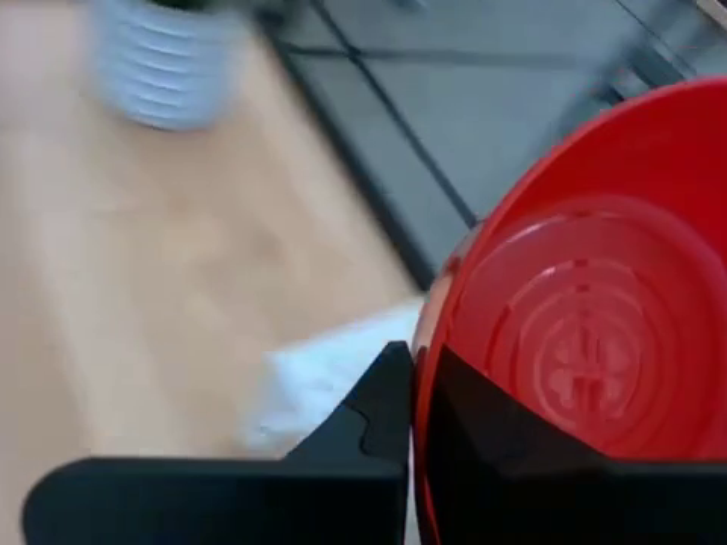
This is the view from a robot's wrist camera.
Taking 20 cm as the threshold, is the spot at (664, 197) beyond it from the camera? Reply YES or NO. NO
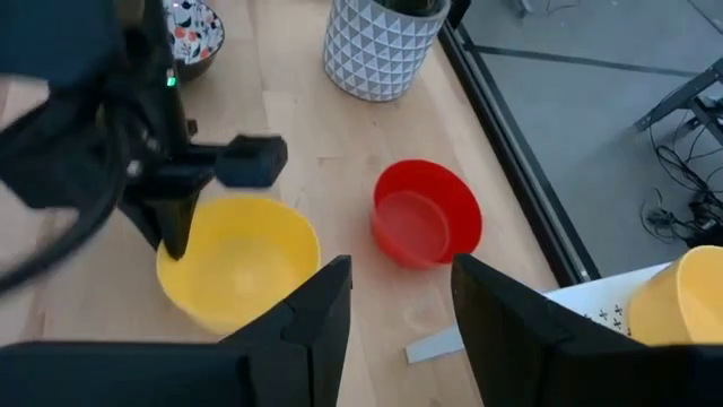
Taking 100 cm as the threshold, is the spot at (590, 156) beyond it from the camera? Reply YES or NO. YES
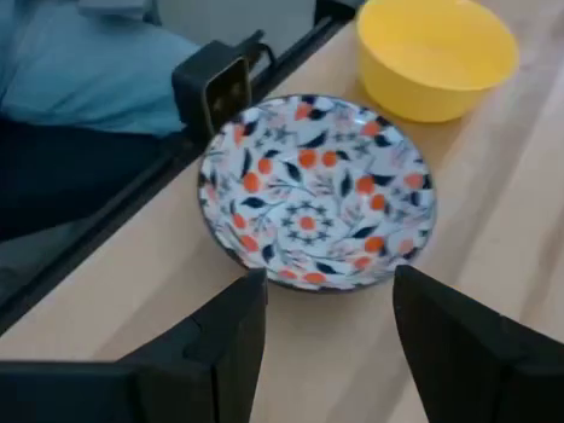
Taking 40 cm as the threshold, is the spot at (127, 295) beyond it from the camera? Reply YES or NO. NO
